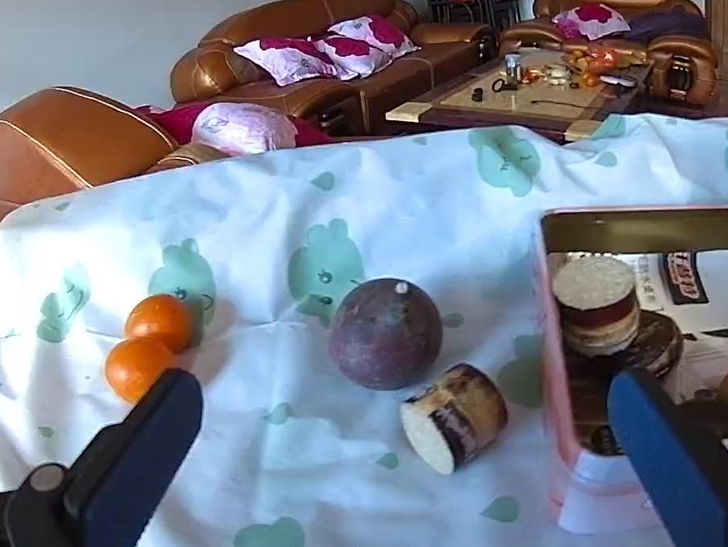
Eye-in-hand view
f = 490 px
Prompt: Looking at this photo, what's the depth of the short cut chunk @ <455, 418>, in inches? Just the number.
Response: 6

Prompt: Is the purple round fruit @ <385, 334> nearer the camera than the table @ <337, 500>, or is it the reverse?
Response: table

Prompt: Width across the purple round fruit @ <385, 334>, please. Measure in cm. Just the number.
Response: 5

